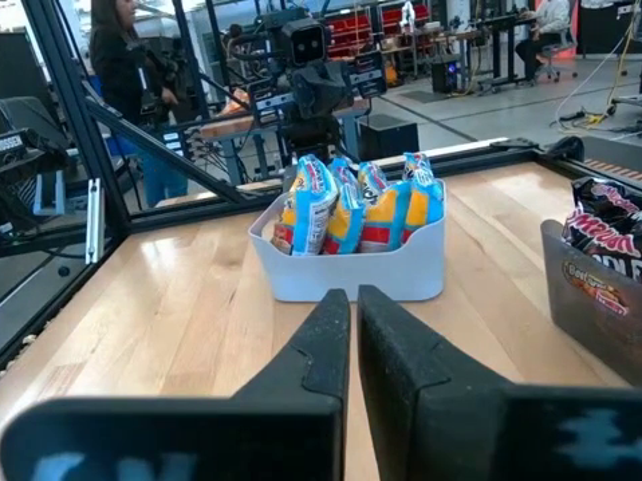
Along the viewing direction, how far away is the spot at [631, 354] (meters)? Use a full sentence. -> The spot at [631, 354] is at a depth of 0.284 meters.
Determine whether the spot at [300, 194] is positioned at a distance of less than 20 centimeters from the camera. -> nope
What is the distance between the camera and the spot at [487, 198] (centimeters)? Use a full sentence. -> The range from the camera to the spot at [487, 198] is 62.2 centimeters.
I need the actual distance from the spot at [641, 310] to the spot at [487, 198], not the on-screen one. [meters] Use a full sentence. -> A string stretched from the spot at [641, 310] to the spot at [487, 198] would measure 0.374 meters.
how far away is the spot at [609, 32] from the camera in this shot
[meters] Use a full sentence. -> The camera is separated from the spot at [609, 32] by 4.886 meters.
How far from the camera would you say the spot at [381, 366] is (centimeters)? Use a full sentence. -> Looking through the camera, the spot at [381, 366] is about 8.0 centimeters away.
